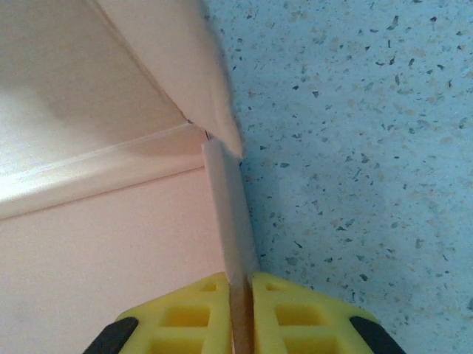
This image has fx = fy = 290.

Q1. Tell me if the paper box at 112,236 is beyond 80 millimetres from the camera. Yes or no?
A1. yes

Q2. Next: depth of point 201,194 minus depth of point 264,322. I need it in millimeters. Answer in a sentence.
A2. Relative to point 264,322, point 201,194 is further back by 63 millimetres.

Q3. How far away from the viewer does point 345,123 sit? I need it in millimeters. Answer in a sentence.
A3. The estimated depth of point 345,123 from the camera is 112 millimetres.

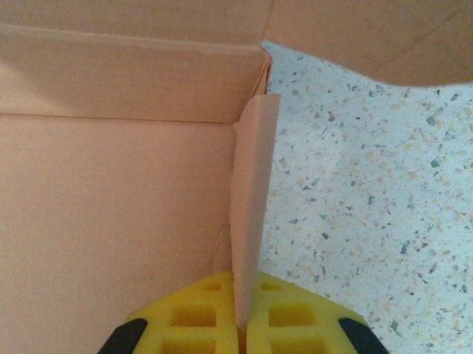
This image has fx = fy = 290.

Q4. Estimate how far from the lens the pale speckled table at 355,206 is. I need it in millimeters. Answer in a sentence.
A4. The pale speckled table at 355,206 has a depth from the camera of 112 millimetres.

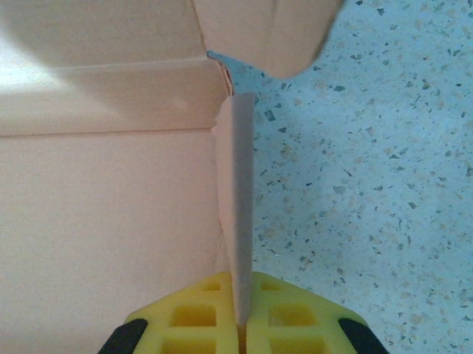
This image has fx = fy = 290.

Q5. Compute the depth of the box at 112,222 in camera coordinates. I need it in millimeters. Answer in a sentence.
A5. From the viewpoint of this photo, the box at 112,222 is 119 millimetres away.

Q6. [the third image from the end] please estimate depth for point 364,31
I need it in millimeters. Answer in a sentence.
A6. The z-distance from the camera to point 364,31 is 111 millimetres.

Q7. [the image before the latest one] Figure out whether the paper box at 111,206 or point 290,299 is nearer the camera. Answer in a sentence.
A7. Depth-wise, of point 290,299 and the paper box at 111,206, the nearer is point 290,299.

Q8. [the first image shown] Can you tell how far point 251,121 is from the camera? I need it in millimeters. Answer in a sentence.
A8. The z-distance from the camera to point 251,121 is 125 millimetres.

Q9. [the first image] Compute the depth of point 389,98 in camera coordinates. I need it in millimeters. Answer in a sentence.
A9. The z-distance from the camera to point 389,98 is 107 millimetres.

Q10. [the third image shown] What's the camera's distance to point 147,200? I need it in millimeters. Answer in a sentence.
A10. Point 147,200 has a depth from the camera of 116 millimetres.

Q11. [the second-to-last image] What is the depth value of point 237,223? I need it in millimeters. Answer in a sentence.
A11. The z-distance from the camera to point 237,223 is 74 millimetres.

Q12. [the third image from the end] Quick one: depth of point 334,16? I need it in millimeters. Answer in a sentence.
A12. The range from the camera to point 334,16 is 114 millimetres.

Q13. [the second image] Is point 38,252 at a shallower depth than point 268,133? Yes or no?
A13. no

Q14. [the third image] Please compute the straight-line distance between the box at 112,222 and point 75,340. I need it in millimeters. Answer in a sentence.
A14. The estimated distance from point 75,340 to the box at 112,222 is 56 millimetres.

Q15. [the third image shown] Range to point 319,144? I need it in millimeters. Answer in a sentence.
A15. From the lens, point 319,144 is about 114 millimetres away.

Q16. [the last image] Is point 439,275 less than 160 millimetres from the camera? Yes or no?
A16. yes

